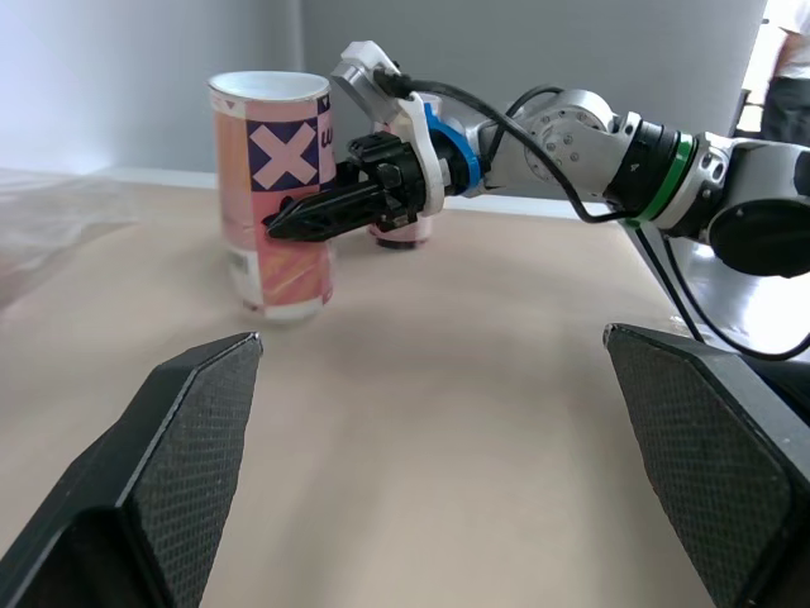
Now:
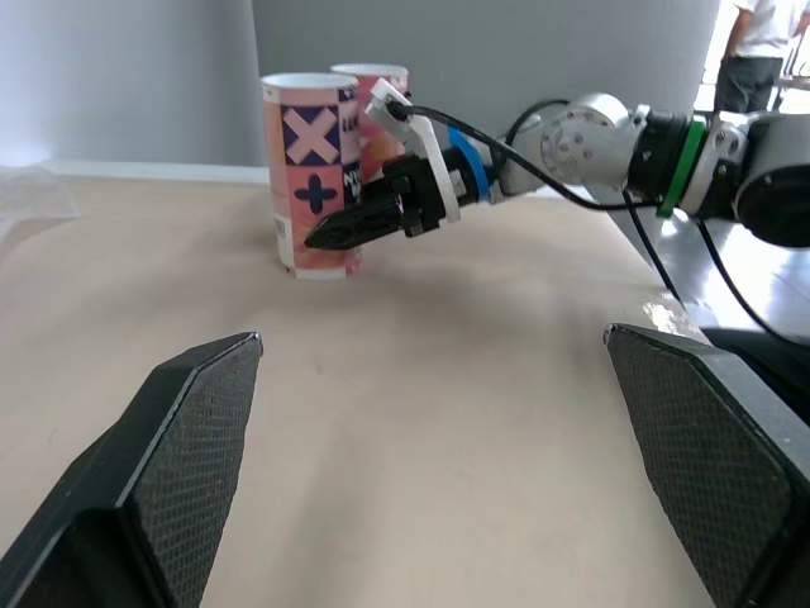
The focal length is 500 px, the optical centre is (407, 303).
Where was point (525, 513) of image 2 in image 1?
[515, 498]
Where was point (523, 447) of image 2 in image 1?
[519, 443]
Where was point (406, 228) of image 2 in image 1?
moved
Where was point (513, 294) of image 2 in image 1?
[526, 308]
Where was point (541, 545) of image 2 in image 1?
[525, 524]
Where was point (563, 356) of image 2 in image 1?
[566, 367]
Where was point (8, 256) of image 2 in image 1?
[78, 255]
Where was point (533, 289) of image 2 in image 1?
[546, 304]
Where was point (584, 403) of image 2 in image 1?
[579, 409]
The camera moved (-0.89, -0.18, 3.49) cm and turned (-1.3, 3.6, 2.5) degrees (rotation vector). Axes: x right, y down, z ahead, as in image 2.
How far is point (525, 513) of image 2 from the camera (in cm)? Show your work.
Same point in image 1: (515, 498)
Lens distortion: small
Corrected for the turn = (515, 498) rotated by (1.3, -3.6, -2.5) degrees = (490, 479)
Parallax in x = 490 - 525 = -35 px
Pixels from centre = 490 - 407 = 83 px
Depth = (focal length · move right - pixels from centre · move ahead) / parallax = (500 · (-0.89) - 83 · 3.49) / (-35) = (-445 - 289.67) / (-35) = -734.67 / (-35) = 21.0 cm
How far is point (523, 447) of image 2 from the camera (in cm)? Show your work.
Same point in image 1: (519, 443)
Lens distortion: small
Corrected for the turn = (519, 443) rotated by (1.3, -3.6, -2.5) degrees = (491, 425)
Parallax in x = 491 - 523 = -32 px
Pixels from centre = 491 - 407 = 84 px
Depth = (focal length · move right - pixels from centre · move ahead) / parallax = (500 · (-0.89) - 84 · 3.49) / (-32) = (-445 - 293.16) / (-32) = -738.16 / (-32) = 23.1 cm
